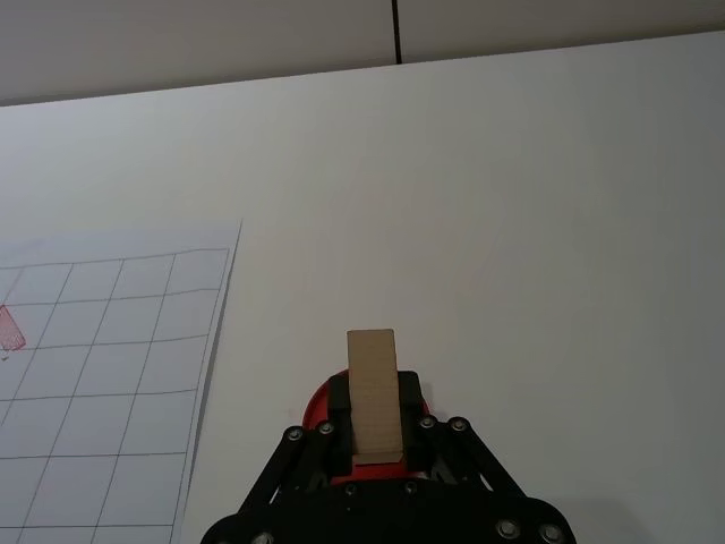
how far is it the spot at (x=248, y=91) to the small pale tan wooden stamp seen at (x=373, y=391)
32.2 cm
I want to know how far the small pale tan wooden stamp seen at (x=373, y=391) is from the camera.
16.1 cm
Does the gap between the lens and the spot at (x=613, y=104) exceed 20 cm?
yes
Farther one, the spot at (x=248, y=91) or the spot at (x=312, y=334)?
the spot at (x=248, y=91)
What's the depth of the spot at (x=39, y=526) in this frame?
22.2 cm
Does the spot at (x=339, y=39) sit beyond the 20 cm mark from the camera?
yes
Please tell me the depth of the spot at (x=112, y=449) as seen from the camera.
23.9 cm
